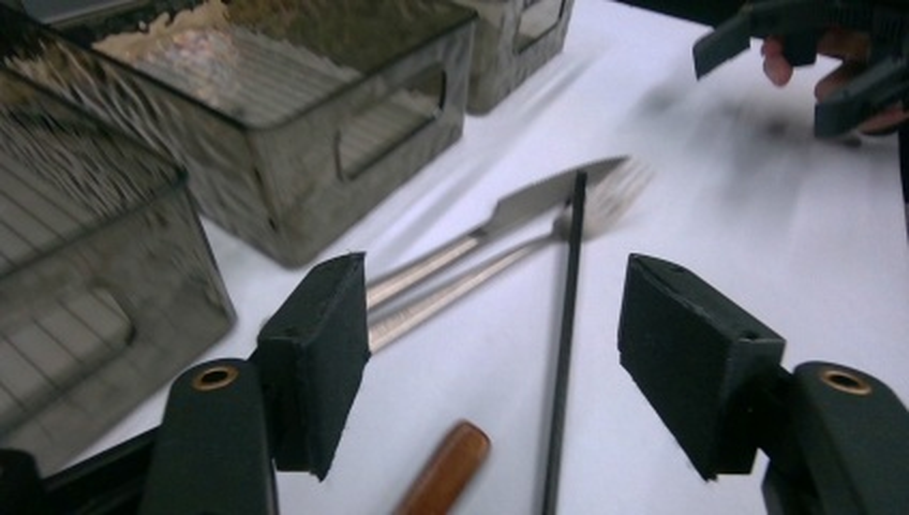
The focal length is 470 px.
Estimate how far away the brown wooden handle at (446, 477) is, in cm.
16.0
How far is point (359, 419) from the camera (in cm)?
17.4
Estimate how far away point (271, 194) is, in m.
0.186
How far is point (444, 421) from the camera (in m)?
0.177
